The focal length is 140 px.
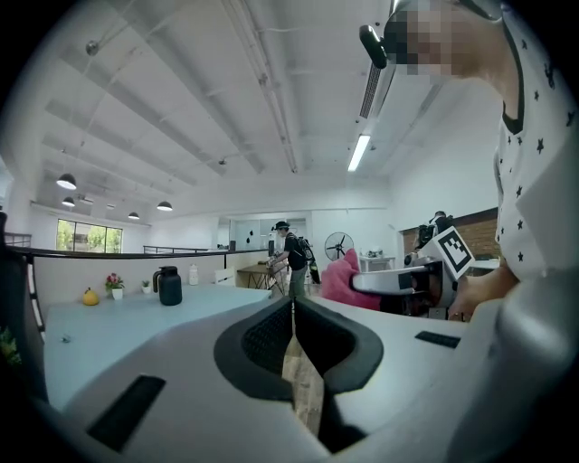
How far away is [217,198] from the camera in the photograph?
4.737 m

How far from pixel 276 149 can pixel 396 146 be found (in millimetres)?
3037

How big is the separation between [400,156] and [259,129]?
140.96 inches

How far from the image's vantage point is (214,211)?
15.383 feet

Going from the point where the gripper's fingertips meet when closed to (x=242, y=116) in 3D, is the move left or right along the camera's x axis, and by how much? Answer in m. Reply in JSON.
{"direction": "left", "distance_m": 0.988}

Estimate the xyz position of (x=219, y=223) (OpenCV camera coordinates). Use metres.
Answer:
(-2.942, -0.239, 5.287)

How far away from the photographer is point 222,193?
15.522 feet

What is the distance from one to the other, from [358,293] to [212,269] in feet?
5.441

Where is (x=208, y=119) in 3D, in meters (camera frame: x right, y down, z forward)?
(-1.766, -2.376, 2.209)

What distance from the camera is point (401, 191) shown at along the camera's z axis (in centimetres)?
303.6

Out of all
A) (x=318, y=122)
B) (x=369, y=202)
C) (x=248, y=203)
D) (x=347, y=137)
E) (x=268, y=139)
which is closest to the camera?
(x=318, y=122)

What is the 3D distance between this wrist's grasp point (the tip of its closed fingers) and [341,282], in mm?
87

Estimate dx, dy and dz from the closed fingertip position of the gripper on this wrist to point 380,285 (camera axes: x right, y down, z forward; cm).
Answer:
(9.9, 1.3, 2.8)

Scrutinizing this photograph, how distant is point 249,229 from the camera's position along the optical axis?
5.990 metres

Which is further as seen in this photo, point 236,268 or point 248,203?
point 248,203

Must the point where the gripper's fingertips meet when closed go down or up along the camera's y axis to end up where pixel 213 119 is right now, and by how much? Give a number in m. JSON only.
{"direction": "up", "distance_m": 2.207}

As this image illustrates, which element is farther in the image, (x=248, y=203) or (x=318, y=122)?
(x=248, y=203)

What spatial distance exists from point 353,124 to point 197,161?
172.70 inches

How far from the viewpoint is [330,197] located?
395.3 centimetres

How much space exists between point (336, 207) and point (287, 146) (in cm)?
214.9

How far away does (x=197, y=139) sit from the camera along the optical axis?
2773 millimetres

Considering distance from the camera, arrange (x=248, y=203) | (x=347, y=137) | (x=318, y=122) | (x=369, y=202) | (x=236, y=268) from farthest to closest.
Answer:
(x=248, y=203) → (x=369, y=202) → (x=347, y=137) → (x=318, y=122) → (x=236, y=268)

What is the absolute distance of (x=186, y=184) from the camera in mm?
4535

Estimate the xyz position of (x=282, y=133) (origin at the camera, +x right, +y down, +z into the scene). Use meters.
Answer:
(-0.166, -2.085, 2.595)

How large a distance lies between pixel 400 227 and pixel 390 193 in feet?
3.740

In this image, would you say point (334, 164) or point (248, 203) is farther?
point (248, 203)

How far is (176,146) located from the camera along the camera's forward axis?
2760 millimetres
